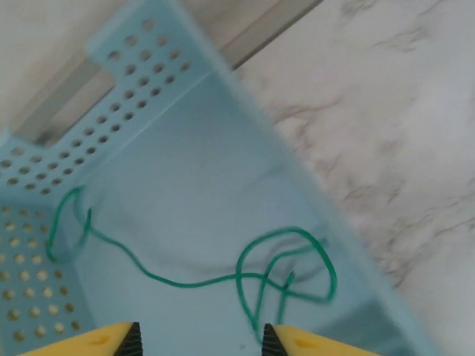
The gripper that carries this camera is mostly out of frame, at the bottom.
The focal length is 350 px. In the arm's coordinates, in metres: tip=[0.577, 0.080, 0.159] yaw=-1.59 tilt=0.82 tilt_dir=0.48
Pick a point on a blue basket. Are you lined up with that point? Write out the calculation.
Blue basket: at (187, 174)
Where the gripper would land if it went straight down: (304, 313)
Error right in the image ≈ -0.080 m
Error up in the image ≈ 0.100 m
Image right, in the arm's axes = (cos(yaw), sin(yaw)) = (cos(-1.59), sin(-1.59)) = (-0.019, -1.000)
Image up, in the arm's axes = (-sin(yaw), cos(yaw)) = (1.000, -0.019)
Move = error right × image right + error up × image up = -0.080 × (-0.019, -1.000) + 0.100 × (1.000, -0.019) = (0.102, 0.078) m
Target = tip + move = (0.577, 0.080) + (0.102, 0.078) = (0.679, 0.158) m
Length of the move = √(0.102² + 0.078²) = 0.128 m
Lined up (within 0.02 m)? 0.128 ≥ 0.02, so no
